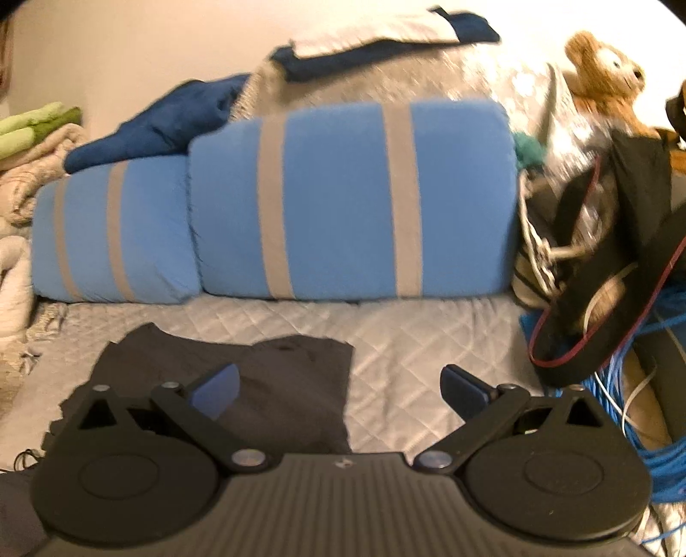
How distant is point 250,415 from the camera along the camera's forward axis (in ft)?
1.119

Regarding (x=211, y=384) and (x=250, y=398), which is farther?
(x=250, y=398)

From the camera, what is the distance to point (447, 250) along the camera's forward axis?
1.576ft

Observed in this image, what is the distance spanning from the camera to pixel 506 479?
47mm

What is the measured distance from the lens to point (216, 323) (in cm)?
55.1

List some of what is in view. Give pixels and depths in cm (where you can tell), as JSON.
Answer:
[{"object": "dark garment", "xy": [245, 386]}, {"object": "quilted bed", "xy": [420, 338], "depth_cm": 44.3}]

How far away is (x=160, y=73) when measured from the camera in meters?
0.684

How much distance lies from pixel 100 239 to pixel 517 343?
0.826 meters

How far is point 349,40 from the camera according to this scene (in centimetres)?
43.9

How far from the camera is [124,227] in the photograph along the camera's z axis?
1.814 feet

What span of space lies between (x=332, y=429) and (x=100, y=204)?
0.659 metres

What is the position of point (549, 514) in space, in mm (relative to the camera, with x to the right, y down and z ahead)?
(35, 38, 36)

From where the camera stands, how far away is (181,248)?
1.881 ft

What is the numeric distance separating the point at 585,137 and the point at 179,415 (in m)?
0.604

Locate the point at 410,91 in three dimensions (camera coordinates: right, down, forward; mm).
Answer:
(130, -374, 511)

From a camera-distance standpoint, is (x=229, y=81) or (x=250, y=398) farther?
(x=229, y=81)

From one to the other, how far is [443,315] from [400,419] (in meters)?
0.200

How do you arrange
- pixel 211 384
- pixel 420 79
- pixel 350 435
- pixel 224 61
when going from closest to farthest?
pixel 211 384 → pixel 350 435 → pixel 420 79 → pixel 224 61
